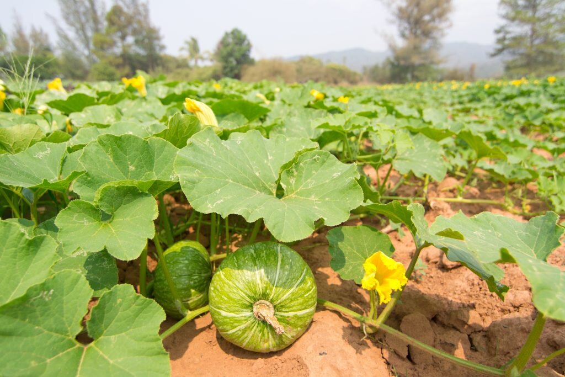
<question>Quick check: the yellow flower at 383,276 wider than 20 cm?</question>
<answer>no</answer>
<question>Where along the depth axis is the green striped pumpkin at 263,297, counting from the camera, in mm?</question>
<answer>629 mm</answer>
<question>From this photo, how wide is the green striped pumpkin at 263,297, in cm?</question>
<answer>17.3 cm</answer>
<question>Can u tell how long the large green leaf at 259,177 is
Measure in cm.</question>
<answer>30.0 cm</answer>
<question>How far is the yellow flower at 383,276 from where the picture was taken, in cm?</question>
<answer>57.7 cm</answer>
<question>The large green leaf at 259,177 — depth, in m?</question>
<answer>0.649 m</answer>
